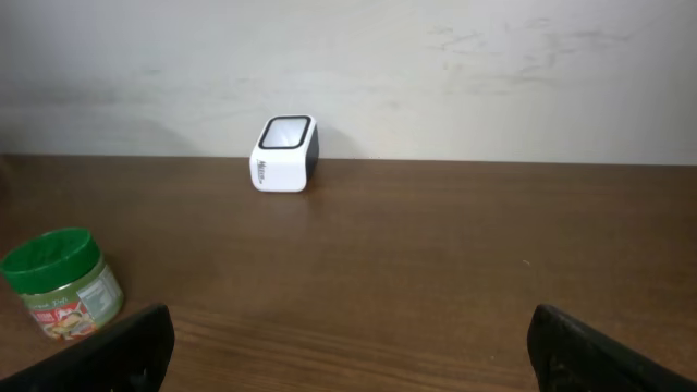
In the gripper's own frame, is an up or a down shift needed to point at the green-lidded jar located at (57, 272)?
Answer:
Down.
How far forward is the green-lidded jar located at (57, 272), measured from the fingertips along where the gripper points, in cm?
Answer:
16.4 cm.
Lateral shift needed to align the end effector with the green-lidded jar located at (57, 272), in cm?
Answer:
Left by 24.1 cm.
